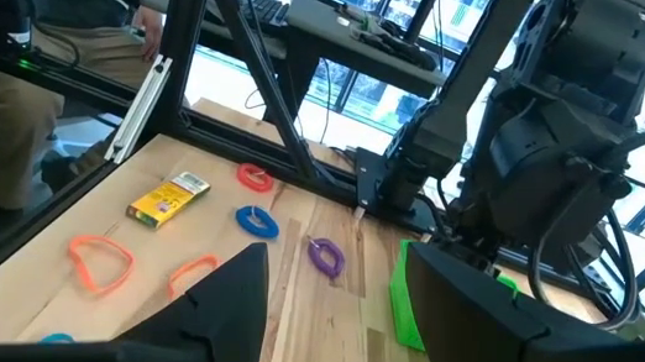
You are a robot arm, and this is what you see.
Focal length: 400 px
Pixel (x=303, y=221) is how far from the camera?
51.9 centimetres.
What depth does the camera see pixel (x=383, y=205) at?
60.0 centimetres.
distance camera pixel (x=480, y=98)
57.1 centimetres.
